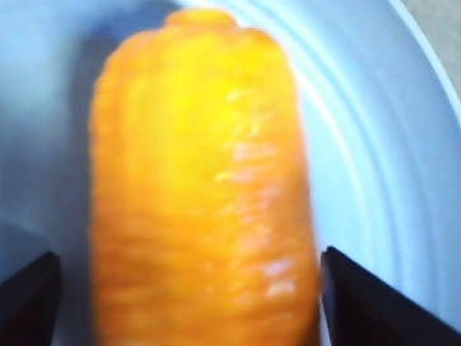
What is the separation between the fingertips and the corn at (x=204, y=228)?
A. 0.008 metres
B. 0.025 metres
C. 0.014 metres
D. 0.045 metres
B
